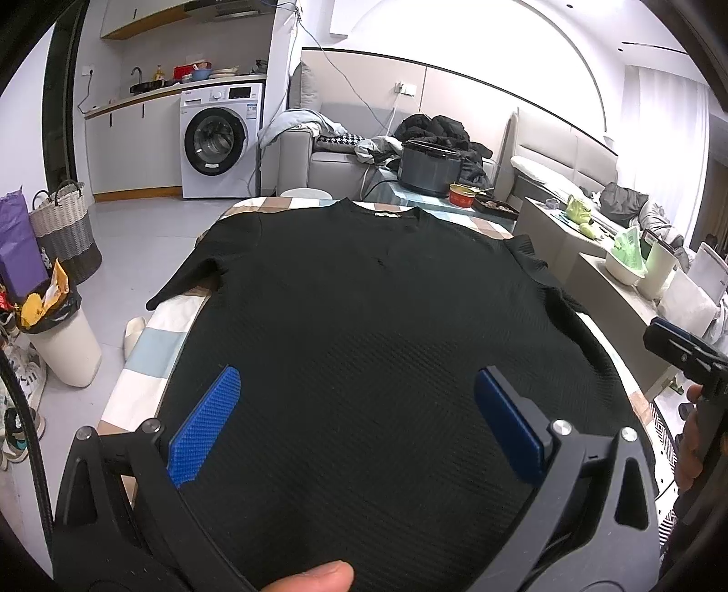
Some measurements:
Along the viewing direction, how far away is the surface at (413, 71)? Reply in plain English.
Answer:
The camera is 2.02m from the surface at (413, 71).
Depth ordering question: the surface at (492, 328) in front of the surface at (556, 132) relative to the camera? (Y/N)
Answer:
Y.
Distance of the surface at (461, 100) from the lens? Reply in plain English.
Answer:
It's about 2.18m away.
